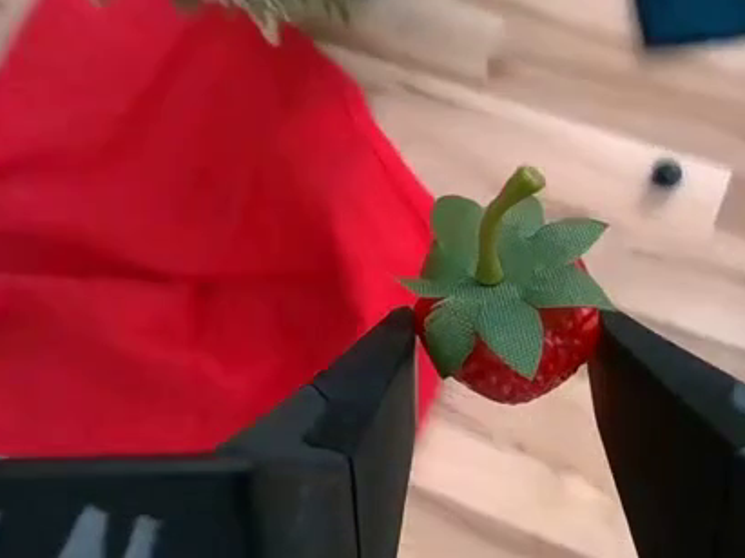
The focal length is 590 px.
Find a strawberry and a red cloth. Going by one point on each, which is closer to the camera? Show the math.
Strawberry: at (510, 303), depth ≈ 9.5 cm
Red cloth: at (160, 203), depth ≈ 34.5 cm
Depths: 9.5 < 34.5
Closer to the camera: strawberry
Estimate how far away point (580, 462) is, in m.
0.320
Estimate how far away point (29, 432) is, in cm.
36.0
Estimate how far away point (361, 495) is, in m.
0.063
